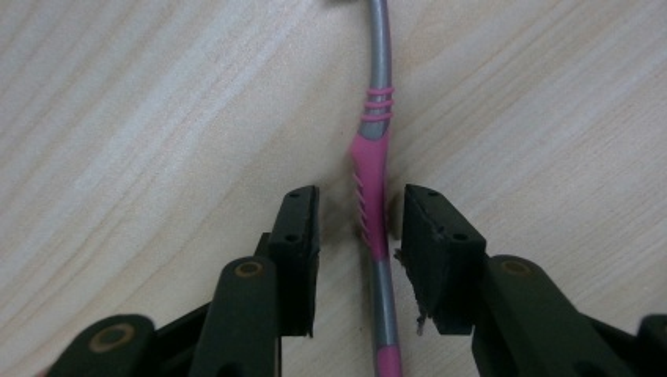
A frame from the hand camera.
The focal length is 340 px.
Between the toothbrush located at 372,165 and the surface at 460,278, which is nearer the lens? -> The surface at 460,278
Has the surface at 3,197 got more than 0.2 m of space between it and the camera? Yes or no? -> No
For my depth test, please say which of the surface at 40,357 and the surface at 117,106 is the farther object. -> The surface at 40,357
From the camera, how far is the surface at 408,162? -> 0.108 m
